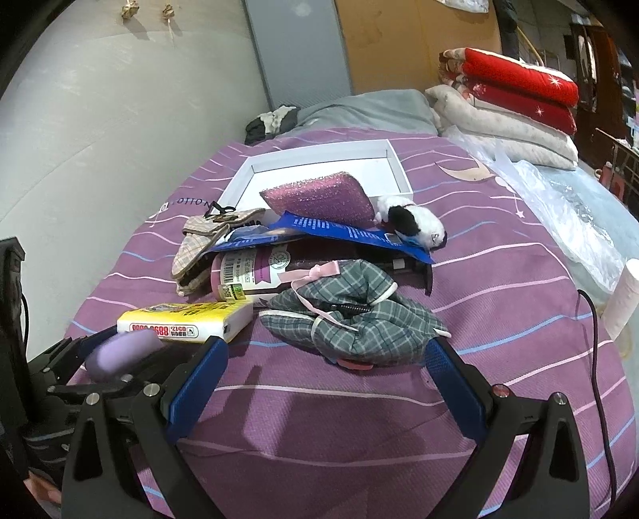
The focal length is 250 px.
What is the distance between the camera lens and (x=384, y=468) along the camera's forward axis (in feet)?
0.292

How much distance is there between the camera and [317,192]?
21.6 centimetres

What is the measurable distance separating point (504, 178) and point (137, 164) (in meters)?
0.794

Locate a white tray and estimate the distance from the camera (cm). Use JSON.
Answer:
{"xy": [320, 160], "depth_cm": 42.3}

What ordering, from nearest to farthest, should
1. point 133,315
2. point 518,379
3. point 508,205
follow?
point 518,379 → point 133,315 → point 508,205

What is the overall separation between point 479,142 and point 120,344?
916 mm

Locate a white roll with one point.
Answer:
[623,296]

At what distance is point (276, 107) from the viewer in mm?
1052

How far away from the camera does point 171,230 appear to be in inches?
11.94

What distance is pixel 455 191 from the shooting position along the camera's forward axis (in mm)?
286

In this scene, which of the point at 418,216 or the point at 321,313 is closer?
the point at 321,313

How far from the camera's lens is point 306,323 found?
5.07 inches

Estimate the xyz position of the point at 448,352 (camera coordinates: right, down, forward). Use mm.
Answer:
(51, 35, 88)

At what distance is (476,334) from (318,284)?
0.415 feet

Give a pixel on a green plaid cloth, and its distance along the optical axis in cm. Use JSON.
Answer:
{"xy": [354, 322], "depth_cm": 11.2}

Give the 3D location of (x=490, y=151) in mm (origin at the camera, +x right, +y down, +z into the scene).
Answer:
(537, -378, 597)

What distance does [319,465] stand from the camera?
3.75 inches

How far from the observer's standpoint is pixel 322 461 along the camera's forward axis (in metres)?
0.097

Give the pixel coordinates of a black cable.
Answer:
[594, 359]

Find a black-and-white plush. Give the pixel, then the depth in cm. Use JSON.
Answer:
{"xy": [411, 222], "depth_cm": 20.2}

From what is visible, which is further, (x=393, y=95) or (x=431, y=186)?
(x=393, y=95)

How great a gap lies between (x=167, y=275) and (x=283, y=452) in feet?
0.735
